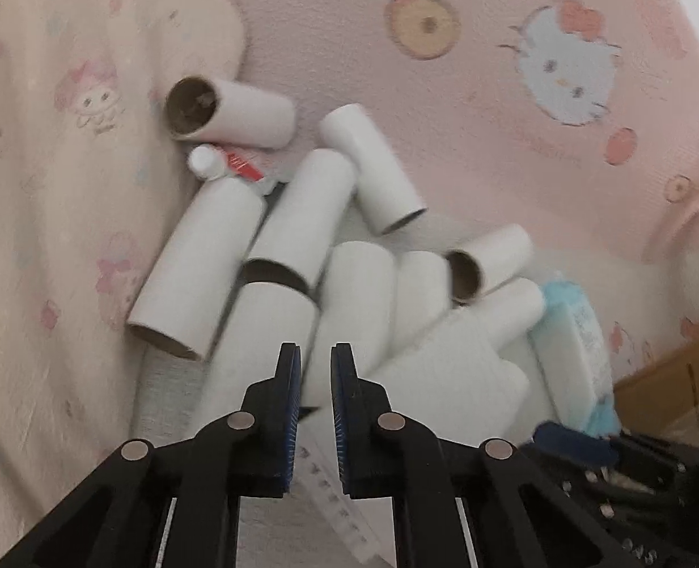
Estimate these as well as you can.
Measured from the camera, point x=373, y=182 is 24 cm away.
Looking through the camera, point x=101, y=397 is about 12 cm away.
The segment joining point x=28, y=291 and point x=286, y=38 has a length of 26 cm.
